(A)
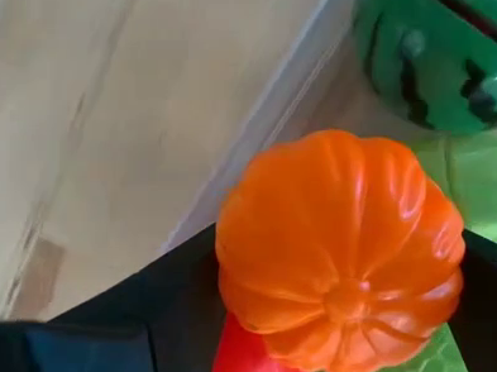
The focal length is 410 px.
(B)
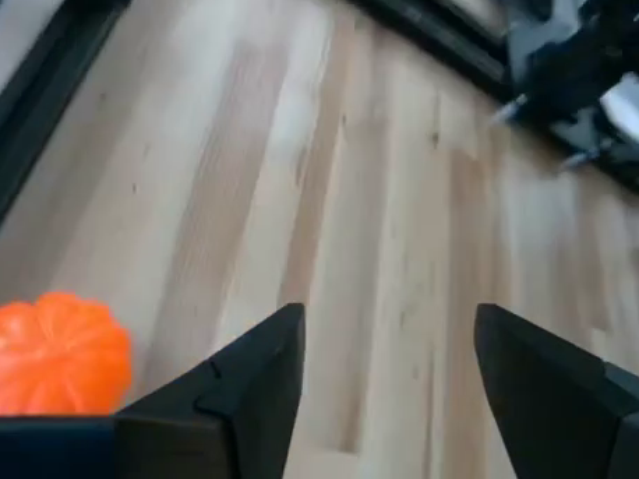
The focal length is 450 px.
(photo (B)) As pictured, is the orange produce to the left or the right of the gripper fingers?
left
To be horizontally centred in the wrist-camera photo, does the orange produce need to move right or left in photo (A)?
left
